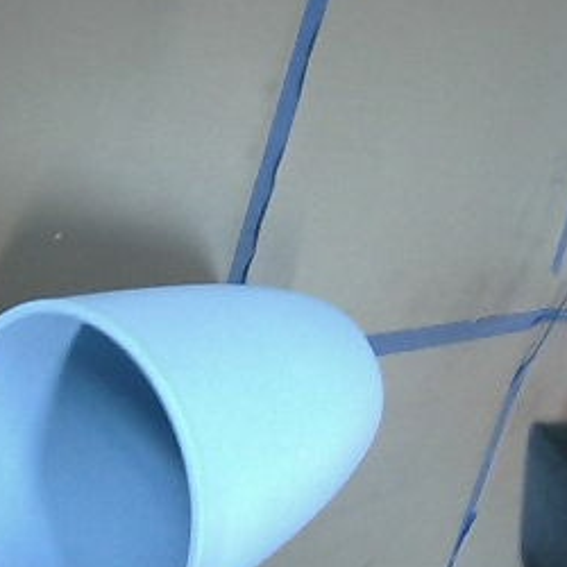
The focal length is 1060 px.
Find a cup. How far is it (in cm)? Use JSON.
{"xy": [150, 436], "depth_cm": 30.2}
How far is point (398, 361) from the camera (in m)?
0.424
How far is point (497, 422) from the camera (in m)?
0.519
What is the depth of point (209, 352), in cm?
24.5
